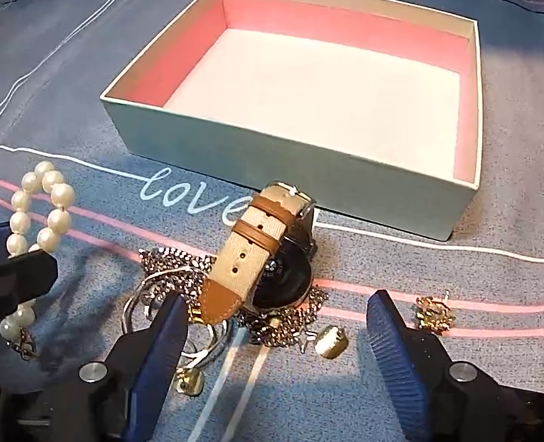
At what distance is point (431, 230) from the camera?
7.02 inches

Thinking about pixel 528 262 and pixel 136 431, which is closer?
pixel 136 431

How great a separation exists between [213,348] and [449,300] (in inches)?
4.43

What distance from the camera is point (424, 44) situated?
239 millimetres

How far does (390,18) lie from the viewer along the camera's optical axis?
0.23m

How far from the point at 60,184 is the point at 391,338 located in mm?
127

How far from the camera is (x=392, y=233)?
18.9cm

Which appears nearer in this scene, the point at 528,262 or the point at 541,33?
the point at 528,262

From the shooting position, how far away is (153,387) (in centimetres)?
8.3

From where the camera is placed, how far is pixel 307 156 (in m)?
0.17

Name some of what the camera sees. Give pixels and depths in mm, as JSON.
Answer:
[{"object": "watch", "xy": [269, 251], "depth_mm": 135}, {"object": "box", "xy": [462, 194], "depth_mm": 148}]

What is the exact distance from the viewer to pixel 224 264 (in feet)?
0.44

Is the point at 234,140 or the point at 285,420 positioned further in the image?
the point at 234,140

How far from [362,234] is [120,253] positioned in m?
0.13

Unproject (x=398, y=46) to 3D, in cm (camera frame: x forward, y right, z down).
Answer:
(25.0, 9.4, -12.8)

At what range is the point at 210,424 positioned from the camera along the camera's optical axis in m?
0.15

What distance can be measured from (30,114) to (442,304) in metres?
0.34

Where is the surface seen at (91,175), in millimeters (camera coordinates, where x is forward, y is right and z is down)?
(222, -115, -28)
